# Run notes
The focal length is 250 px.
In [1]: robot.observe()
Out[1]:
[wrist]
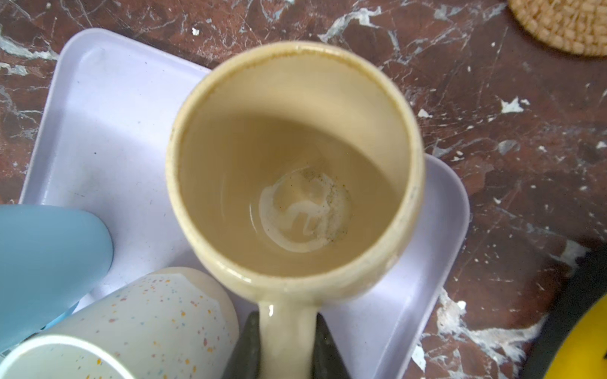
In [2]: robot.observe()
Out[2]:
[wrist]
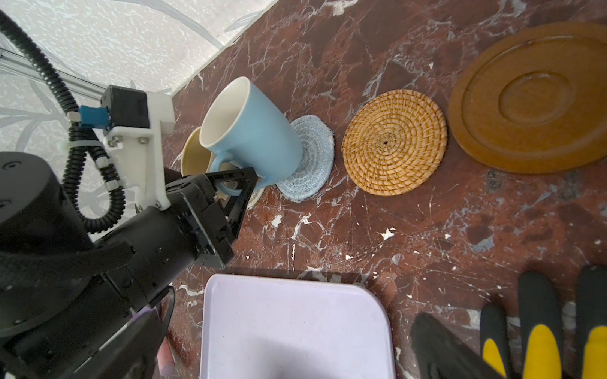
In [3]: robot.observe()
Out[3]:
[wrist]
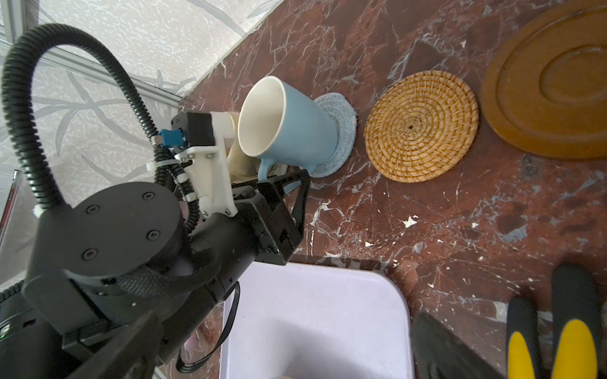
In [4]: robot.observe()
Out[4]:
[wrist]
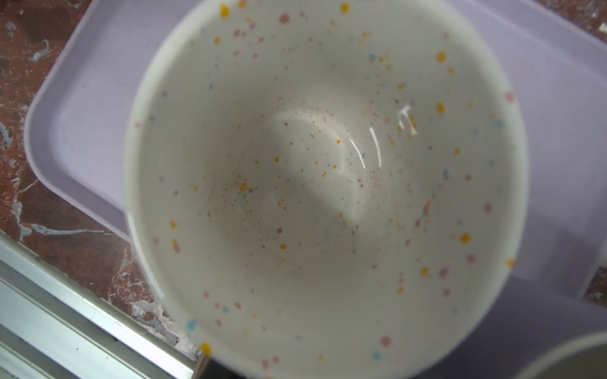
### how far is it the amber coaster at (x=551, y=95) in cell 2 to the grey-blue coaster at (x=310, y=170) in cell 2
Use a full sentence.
From the amber coaster at (x=551, y=95) in cell 2 to the grey-blue coaster at (x=310, y=170) in cell 2 it is 8.7 in.

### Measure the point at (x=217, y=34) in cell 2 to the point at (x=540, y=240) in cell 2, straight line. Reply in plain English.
Straight-line distance, the point at (x=217, y=34) in cell 2 to the point at (x=540, y=240) in cell 2: 24.7 in.

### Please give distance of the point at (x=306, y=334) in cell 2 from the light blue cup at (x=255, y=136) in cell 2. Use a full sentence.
The vector from the point at (x=306, y=334) in cell 2 to the light blue cup at (x=255, y=136) in cell 2 has a length of 8.7 in.

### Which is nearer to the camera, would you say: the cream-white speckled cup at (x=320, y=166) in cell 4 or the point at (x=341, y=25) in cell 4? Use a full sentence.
From the camera's viewpoint, the closer of the cream-white speckled cup at (x=320, y=166) in cell 4 and the point at (x=341, y=25) in cell 4 is the point at (x=341, y=25) in cell 4.

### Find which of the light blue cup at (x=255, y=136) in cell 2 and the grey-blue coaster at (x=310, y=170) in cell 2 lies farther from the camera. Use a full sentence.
Of the pair the light blue cup at (x=255, y=136) in cell 2 and the grey-blue coaster at (x=310, y=170) in cell 2, the one farther out is the grey-blue coaster.

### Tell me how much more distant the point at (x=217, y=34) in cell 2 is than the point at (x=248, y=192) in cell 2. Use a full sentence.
Measured from the camera, the point at (x=217, y=34) in cell 2 sits behind the point at (x=248, y=192) in cell 2 by 11.3 in.

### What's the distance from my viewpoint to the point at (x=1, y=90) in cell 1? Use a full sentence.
The depth of the point at (x=1, y=90) in cell 1 is 7.8 in.

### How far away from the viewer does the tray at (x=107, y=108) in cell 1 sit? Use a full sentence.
The range from the camera to the tray at (x=107, y=108) in cell 1 is 7.4 in.

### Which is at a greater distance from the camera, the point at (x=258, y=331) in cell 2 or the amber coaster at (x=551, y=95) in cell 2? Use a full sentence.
Between the point at (x=258, y=331) in cell 2 and the amber coaster at (x=551, y=95) in cell 2, the object deeper in the scene is the point at (x=258, y=331) in cell 2.

